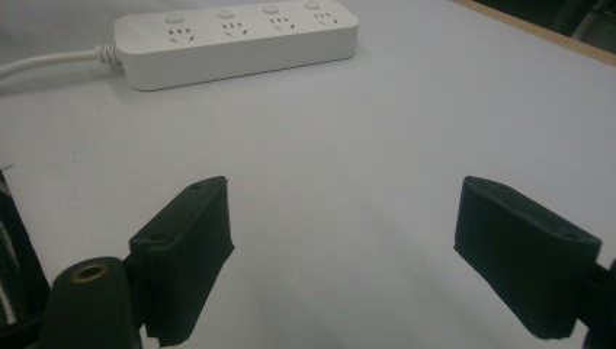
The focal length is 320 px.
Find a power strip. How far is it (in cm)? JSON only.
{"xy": [193, 47], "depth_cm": 23.6}
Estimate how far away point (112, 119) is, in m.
0.220
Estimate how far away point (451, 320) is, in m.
0.146
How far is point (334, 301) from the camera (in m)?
0.148
